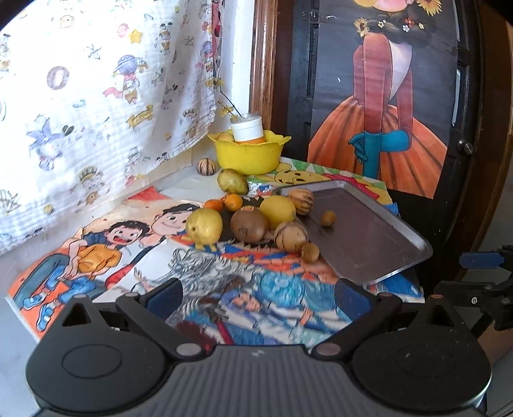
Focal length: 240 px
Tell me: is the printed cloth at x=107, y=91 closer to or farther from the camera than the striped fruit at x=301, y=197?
closer
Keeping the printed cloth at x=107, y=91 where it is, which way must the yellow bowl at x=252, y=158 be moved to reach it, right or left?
left
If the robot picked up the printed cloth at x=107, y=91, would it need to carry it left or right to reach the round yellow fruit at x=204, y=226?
right
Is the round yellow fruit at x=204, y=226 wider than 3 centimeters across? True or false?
True
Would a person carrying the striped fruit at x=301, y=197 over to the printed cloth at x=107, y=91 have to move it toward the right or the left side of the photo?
left
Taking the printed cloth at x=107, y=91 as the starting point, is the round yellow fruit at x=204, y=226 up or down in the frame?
down
